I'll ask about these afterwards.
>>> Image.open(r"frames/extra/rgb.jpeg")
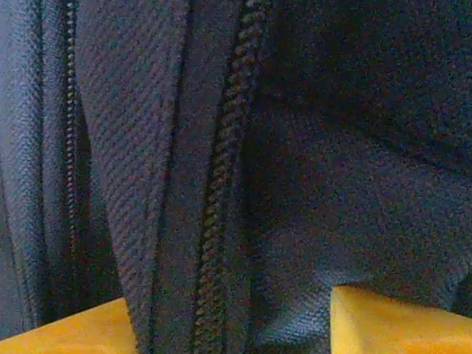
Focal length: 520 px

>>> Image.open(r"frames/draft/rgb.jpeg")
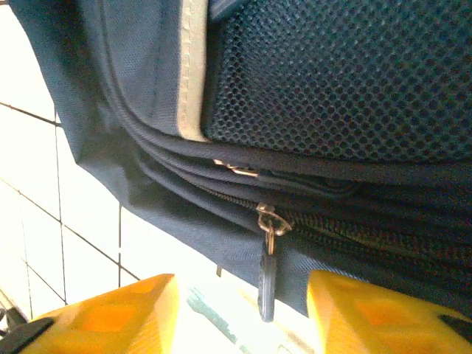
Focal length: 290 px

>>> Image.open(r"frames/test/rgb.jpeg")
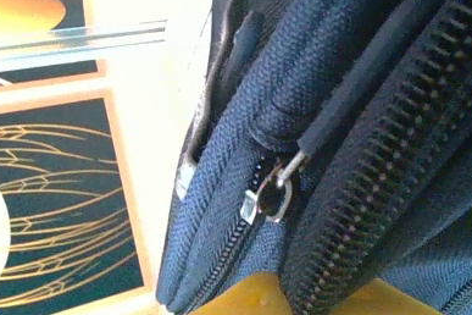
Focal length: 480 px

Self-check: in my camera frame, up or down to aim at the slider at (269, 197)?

up

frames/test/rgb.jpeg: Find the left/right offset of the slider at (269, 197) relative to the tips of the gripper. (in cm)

left 0.6

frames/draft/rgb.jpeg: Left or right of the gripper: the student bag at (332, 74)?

right

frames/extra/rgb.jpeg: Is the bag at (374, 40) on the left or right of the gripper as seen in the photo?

right

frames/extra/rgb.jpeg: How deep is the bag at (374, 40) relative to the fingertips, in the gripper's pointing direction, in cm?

0.9

